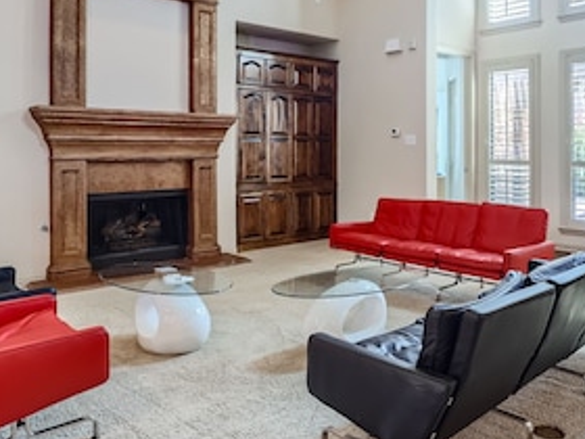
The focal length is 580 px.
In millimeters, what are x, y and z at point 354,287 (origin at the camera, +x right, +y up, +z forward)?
(432, -435, 3918)

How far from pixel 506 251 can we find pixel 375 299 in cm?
129

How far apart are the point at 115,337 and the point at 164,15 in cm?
371

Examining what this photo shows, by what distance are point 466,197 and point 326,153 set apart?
6.89 ft

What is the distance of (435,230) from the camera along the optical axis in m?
5.51

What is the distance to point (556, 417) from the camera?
285 centimetres

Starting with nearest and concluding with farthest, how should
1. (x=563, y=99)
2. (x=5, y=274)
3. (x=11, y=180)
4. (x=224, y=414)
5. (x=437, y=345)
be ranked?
1. (x=437, y=345)
2. (x=224, y=414)
3. (x=5, y=274)
4. (x=11, y=180)
5. (x=563, y=99)

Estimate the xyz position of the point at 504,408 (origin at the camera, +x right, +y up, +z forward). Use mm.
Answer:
(1094, -951, 2967)

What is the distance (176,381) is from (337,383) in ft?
4.44

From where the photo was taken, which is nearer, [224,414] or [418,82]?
[224,414]

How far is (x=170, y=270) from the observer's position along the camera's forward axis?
14.1 ft

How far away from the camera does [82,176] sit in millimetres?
5966

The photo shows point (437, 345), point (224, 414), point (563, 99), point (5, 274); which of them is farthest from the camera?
point (563, 99)

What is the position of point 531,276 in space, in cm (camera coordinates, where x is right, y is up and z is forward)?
(113, -26, 263)

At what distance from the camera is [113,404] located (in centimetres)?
329

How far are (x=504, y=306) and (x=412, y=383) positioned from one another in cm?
44

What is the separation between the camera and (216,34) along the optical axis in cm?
677

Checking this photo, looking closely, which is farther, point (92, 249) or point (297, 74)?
point (297, 74)

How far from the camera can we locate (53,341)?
2716mm

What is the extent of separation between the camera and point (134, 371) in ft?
12.2

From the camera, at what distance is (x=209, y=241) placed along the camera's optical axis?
691 centimetres

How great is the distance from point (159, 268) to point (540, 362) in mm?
2832
